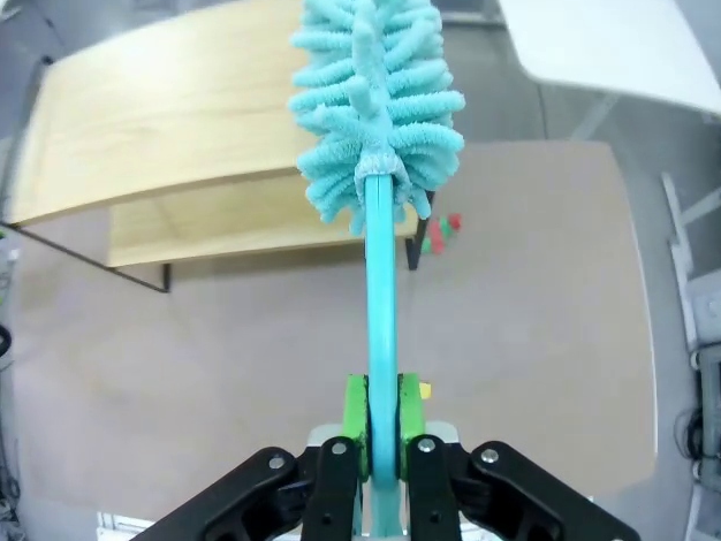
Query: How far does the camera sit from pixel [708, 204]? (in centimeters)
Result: 124.5 cm.
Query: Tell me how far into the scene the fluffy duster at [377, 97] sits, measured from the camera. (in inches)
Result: 5.1 in.
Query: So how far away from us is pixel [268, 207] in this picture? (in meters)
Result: 0.480 m.
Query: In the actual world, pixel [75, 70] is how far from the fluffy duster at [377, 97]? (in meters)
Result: 0.411 m.
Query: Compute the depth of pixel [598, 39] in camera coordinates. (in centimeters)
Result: 71.5 cm.
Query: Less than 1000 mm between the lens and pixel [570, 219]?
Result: Yes.
